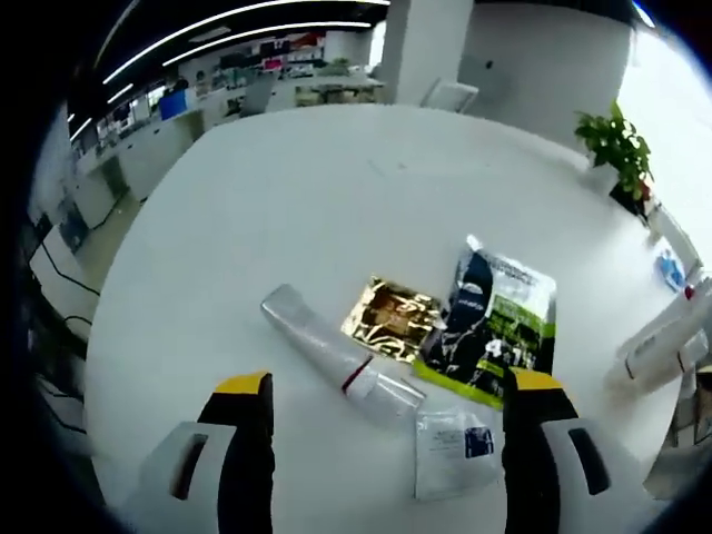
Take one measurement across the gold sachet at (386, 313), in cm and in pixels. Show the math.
True size ≈ 6.0 cm
Opposite edges: (359, 298), (427, 336)
Apparent size = √((427 - 359)² + (336 - 298)²) = 78 px
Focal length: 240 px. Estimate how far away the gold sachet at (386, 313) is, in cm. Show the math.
Depth = focal length × true size / apparent size = 240 × 6.0 / 78 = 18.5 cm
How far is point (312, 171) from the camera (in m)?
0.314
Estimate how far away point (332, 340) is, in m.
0.138
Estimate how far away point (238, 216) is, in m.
0.241
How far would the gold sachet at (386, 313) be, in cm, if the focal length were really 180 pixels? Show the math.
Depth = focal length × true size / apparent size = 180 × 6.0 / 78 = 13.8 cm
